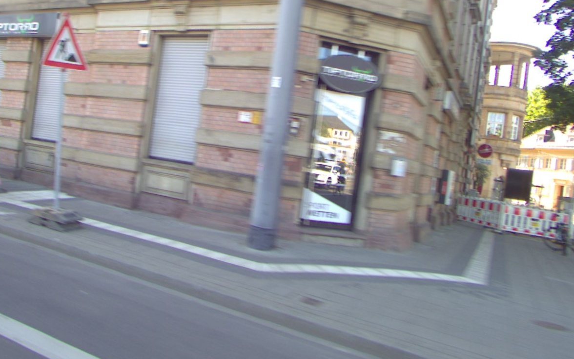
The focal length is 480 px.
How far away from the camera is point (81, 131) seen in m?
9.85

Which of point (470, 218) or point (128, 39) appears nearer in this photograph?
point (128, 39)

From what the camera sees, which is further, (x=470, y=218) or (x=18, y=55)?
(x=470, y=218)

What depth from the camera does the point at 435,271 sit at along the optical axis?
765 centimetres

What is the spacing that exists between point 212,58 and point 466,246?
7.97 m

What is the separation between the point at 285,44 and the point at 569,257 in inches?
455

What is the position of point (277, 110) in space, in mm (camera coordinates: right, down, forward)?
(-151, -969, 6984)

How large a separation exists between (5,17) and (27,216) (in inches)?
244

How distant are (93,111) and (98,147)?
0.76m

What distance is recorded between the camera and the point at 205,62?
8426mm

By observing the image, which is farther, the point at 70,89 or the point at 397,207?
the point at 70,89

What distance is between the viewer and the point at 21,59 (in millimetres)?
10534

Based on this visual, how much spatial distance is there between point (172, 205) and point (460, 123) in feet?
42.1

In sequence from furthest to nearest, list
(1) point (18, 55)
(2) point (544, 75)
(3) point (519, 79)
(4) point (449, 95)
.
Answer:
(3) point (519, 79) → (2) point (544, 75) → (4) point (449, 95) → (1) point (18, 55)

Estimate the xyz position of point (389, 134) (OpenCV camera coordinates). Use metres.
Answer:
(1.78, -0.77, 8.75)

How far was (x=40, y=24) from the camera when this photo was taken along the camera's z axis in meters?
10.1

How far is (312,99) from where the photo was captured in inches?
321

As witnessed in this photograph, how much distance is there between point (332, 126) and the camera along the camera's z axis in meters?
19.7

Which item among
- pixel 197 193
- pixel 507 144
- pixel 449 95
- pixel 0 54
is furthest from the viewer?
pixel 507 144

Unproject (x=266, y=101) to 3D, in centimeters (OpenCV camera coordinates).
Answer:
(-35, -124, 795)

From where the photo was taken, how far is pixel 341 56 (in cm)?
831

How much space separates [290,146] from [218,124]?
1.38 m

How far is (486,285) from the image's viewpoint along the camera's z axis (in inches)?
293
